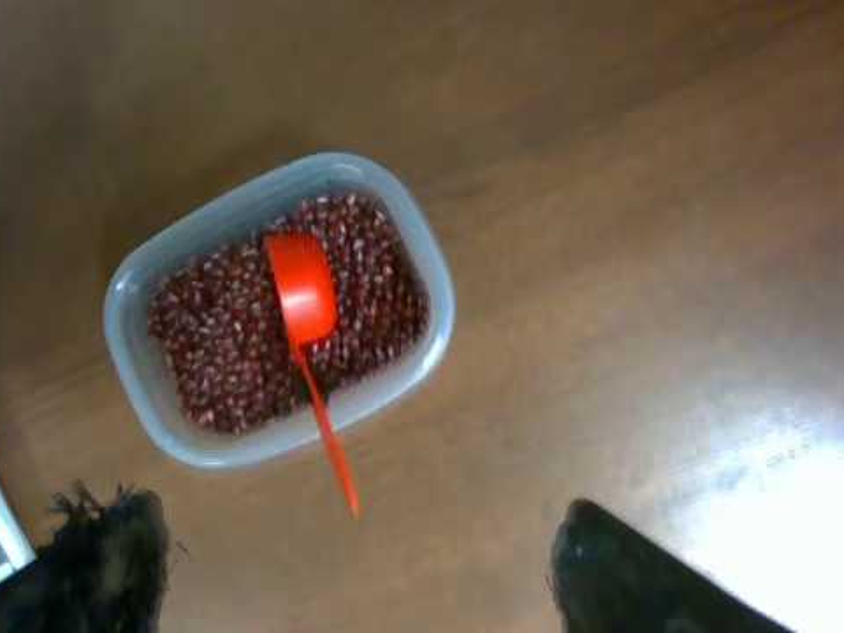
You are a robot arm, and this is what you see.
### I need to point straight at the bowl at (264, 199). How much left/right, how much up/down (millimeters)?
left 50 millimetres and up 9 millimetres

### Would the scoop remain out ahead of the end effector after it moves 400 millimetres forward? Answer yes or no.
no

### In gripper-forward terms, how far away is the bowl at (264, 199) from the tips (millimeters)?
~195 millimetres

### Give me the side offset to the scoop, measured from the fingertips. Answer in millimeters.
left 35 millimetres

